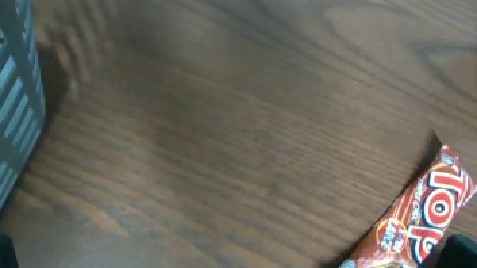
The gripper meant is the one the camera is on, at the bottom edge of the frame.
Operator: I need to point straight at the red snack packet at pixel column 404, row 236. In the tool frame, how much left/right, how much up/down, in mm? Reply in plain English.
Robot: You'd move 144 millimetres to the right and 178 millimetres down.
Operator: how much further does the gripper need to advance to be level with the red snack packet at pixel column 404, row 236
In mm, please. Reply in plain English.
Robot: Looks like 199 millimetres.
